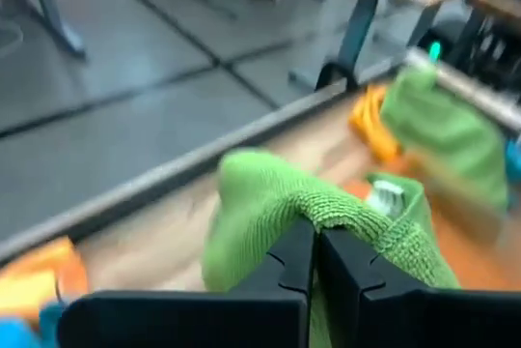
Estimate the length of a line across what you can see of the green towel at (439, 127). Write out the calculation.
Real span ≈ 23.9 cm
Endpoints: (392, 86), (507, 186)
Apparent span = √((507 - 392)² + (186 - 86)²) = 152 px
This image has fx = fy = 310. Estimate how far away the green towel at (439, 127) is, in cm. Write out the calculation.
Depth = focal length × real span / apparent span = 310 × 23.9 / 152 = 48.7 cm
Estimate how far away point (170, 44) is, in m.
2.201
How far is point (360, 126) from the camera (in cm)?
54.6
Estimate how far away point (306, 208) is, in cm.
10.3
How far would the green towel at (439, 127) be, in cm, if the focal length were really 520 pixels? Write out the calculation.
Depth = focal length × real span / apparent span = 520 × 23.9 / 152 = 81.8 cm
